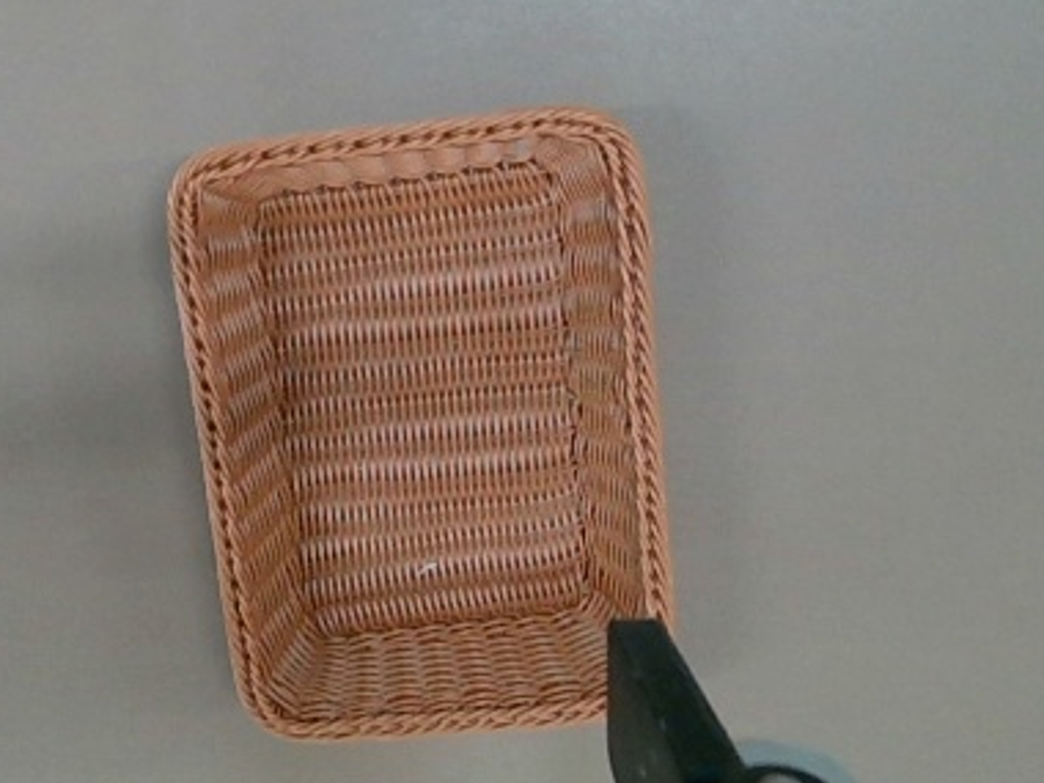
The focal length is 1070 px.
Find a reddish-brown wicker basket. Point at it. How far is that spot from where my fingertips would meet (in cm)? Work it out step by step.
Where the fingertips would meet: pixel (296, 641), depth ~ 16.4 cm
Reddish-brown wicker basket: pixel (418, 303), depth ~ 60.8 cm
Forward = object depth - fingertip depth = 60.8 - 16.4 = 44.4 cm
Right of the fingertips ~ 4.1 cm
Down from the fingertips ~ -3.2 cm
Distance = sqrt(forward**2 + right**2 + down**2) = sqrt(44.4**2 + 4.1**2 + (-3.2)**2) = 44.7 cm
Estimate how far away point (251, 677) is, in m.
0.596
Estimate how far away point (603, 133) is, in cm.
52.8
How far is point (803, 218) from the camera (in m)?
0.588
